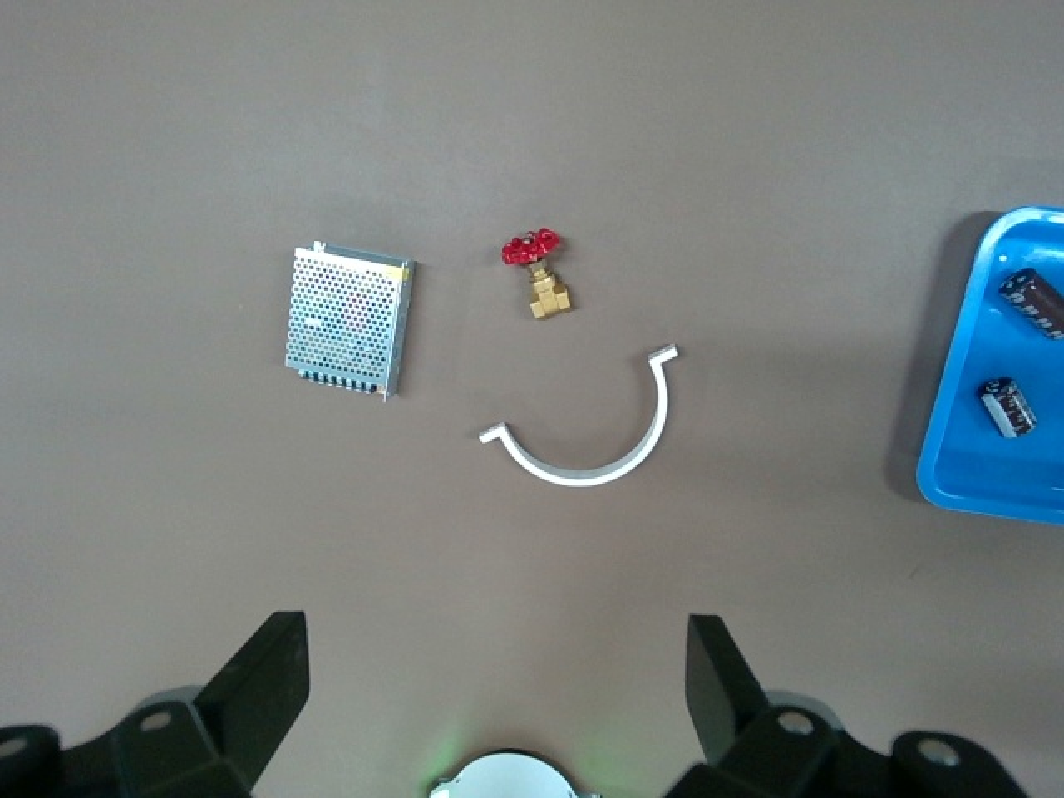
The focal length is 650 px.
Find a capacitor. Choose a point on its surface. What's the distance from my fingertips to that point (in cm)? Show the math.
Where the fingertips would meet: at (496, 649), depth ~ 16.4 cm
Capacitor: at (1003, 399), depth ~ 55.2 cm
Forward = object depth - fingertip depth = 55.2 - 16.4 = 38.8 cm
Right of the fingertips ~ 41.3 cm
Down from the fingertips ~ -6.8 cm
Distance = sqrt(forward**2 + right**2 + down**2) = sqrt(38.8**2 + 41.3**2 + (-6.8)**2) = 57.1 cm
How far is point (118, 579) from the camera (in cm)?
71.0
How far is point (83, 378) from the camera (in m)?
0.658
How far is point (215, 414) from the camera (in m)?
0.655
